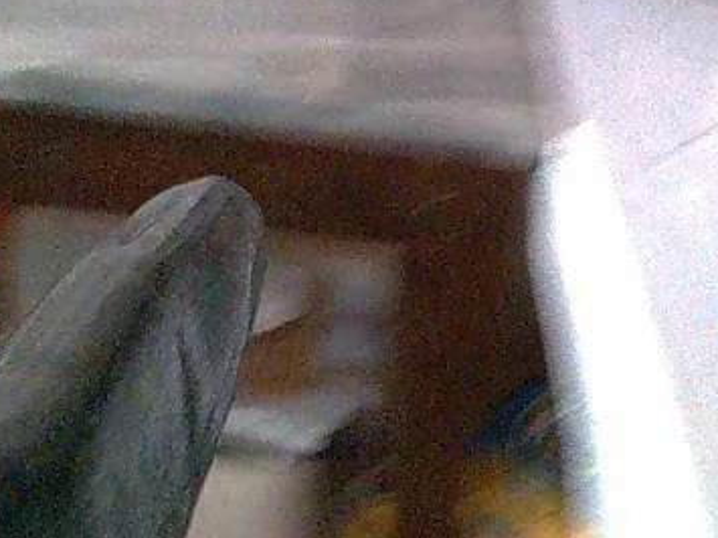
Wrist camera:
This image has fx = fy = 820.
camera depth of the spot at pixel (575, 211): 0.318 meters
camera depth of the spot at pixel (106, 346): 0.069 meters
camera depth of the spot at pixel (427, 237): 0.410 meters
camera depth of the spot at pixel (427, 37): 0.410 meters
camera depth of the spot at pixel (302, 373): 0.864 meters
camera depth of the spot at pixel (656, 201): 0.282 meters
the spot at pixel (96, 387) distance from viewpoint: 0.067 meters
